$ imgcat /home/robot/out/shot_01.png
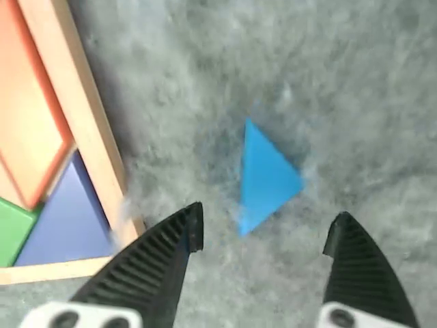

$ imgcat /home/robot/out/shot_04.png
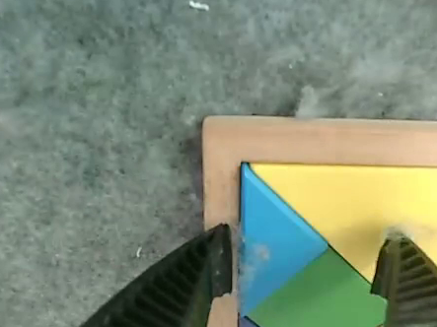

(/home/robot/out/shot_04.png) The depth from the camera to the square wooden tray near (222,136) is 11 cm.
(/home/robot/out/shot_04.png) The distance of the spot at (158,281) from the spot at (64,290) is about 6 cm.
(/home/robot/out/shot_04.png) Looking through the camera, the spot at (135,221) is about 13 cm away.
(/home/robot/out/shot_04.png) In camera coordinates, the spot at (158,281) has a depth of 10 cm.
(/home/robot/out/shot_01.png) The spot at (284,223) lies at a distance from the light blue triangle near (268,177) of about 3 cm.
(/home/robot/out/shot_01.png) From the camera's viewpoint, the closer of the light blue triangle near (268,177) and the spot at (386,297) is the spot at (386,297).
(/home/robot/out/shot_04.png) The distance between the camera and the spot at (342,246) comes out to 12 cm.
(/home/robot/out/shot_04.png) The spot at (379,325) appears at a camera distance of 13 cm.
